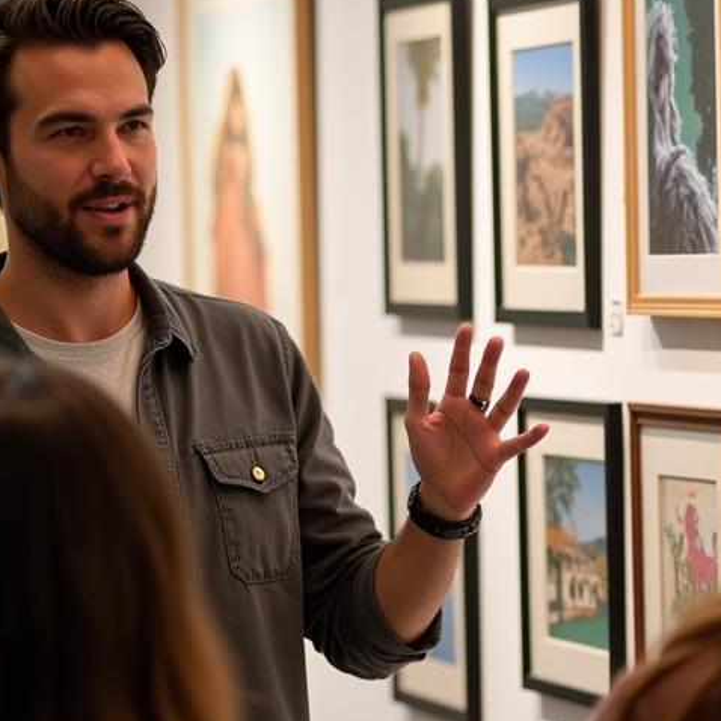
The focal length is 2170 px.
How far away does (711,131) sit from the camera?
3.31 metres

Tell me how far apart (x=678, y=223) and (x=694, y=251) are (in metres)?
0.06

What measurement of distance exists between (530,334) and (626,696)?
7.90ft

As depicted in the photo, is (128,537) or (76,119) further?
(76,119)

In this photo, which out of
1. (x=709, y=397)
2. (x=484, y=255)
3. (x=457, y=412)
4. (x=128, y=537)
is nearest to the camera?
(x=128, y=537)

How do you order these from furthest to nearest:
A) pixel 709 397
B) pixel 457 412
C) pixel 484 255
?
pixel 484 255
pixel 709 397
pixel 457 412

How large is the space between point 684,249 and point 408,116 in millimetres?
1056

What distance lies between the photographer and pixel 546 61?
12.4ft

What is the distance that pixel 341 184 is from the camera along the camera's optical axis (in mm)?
4678

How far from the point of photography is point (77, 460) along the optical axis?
1.30m

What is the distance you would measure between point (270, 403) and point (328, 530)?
179 mm

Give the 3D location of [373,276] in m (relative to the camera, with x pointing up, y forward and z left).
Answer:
(0.17, 4.56, -0.03)

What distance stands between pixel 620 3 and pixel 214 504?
130cm

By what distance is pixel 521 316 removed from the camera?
12.7 feet

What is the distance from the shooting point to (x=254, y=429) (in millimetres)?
2752

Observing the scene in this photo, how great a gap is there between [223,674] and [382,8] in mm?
3169

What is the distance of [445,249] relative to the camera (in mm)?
4170

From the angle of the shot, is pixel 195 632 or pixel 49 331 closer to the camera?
pixel 195 632

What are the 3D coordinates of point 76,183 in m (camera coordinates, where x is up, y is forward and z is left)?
(0.22, 2.70, 0.35)

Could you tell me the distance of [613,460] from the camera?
142 inches

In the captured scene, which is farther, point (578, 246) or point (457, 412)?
point (578, 246)

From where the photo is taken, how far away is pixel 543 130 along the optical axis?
3811mm

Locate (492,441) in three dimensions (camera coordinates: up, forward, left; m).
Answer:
(-0.10, 2.61, -0.16)
